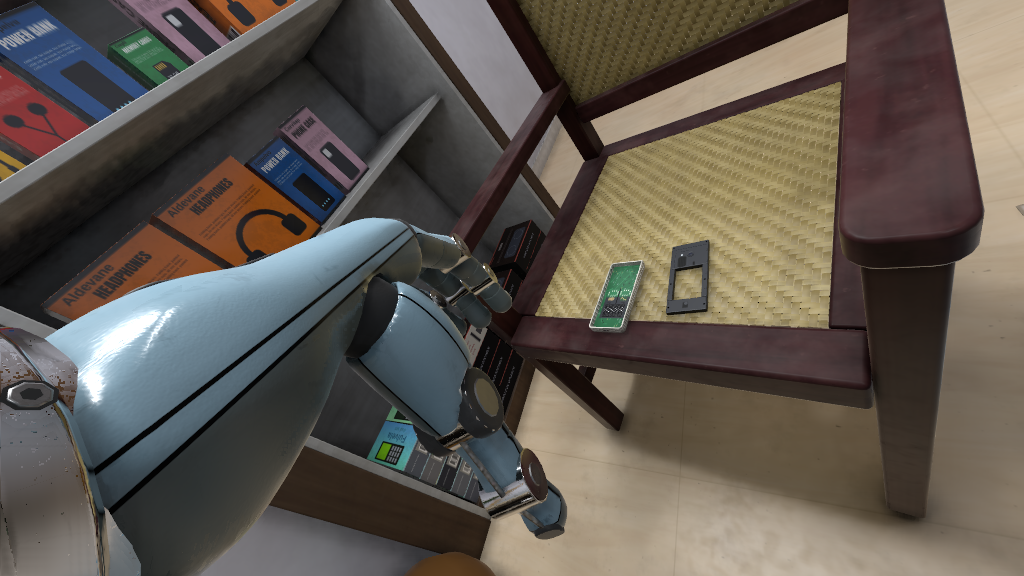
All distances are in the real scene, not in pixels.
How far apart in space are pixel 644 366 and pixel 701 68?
20.33 inches

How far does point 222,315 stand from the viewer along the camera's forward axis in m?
0.06

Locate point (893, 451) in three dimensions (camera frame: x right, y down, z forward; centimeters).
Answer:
(42.3, 18.1, 40.5)

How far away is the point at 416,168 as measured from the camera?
1366mm

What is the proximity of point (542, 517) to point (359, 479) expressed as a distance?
2.329 ft

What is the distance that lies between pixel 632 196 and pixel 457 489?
30.56 inches

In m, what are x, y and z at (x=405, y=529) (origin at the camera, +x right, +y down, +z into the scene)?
(-0.222, 0.502, 0.761)

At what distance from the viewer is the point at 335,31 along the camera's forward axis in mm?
1033

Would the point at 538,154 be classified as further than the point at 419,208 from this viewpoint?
Yes

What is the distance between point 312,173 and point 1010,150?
4.808ft

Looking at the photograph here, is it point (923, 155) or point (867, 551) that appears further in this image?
point (867, 551)

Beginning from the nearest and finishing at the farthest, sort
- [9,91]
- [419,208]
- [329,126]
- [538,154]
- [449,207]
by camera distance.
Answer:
[9,91] → [329,126] → [419,208] → [449,207] → [538,154]

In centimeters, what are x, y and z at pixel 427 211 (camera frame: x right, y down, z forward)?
(-32.4, -29.3, 140.2)

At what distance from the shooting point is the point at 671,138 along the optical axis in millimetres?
710

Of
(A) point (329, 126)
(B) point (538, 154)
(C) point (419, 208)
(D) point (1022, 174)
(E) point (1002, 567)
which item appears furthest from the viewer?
(B) point (538, 154)

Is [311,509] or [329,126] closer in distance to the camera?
[311,509]

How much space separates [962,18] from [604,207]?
124.3 centimetres

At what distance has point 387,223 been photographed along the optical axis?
13.4 centimetres

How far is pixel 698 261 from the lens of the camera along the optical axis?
48.6 cm

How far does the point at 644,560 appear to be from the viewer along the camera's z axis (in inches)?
27.38

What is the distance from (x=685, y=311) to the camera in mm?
454

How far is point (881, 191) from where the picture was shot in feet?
0.72
